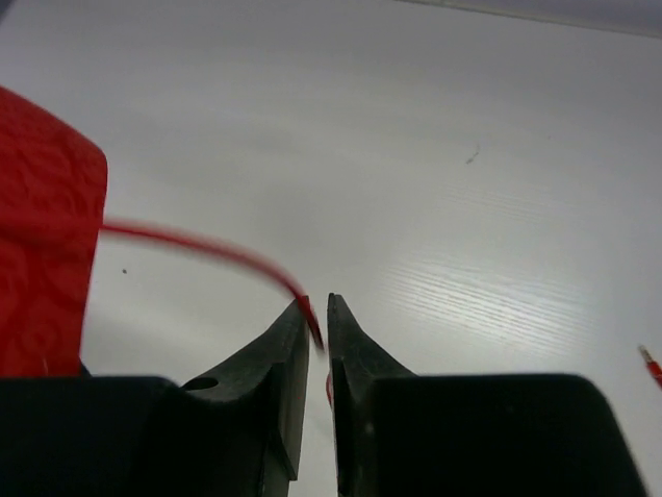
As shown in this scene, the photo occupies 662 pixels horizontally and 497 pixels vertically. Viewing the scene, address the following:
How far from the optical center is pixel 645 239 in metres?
0.368

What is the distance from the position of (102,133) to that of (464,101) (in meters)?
0.416

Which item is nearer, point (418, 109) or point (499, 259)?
point (499, 259)

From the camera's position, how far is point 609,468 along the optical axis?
1.12 inches

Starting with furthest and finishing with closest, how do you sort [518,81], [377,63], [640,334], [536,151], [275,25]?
[275,25]
[377,63]
[518,81]
[536,151]
[640,334]

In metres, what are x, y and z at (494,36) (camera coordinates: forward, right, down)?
(0.459, 0.184, -0.237)

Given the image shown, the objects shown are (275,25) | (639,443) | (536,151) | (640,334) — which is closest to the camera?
(639,443)

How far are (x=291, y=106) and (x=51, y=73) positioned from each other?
327mm

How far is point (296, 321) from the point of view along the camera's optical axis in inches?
4.60

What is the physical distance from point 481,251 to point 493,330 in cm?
7.4

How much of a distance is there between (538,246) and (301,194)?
0.770 feet

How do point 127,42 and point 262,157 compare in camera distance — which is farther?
point 127,42

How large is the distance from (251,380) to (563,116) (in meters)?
0.455

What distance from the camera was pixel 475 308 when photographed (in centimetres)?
36.8

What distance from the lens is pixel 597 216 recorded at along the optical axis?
380mm

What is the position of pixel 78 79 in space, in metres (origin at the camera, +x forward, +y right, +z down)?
(0.516, -0.318, -0.212)

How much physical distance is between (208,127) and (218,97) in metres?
0.041

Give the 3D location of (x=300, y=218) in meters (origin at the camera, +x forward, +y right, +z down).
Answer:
(0.418, -0.031, -0.030)

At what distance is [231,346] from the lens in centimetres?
38.5

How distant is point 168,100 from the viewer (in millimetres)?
488

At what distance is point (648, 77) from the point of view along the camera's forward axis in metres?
0.419

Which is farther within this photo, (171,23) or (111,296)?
(171,23)

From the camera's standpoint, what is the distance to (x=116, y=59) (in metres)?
0.519
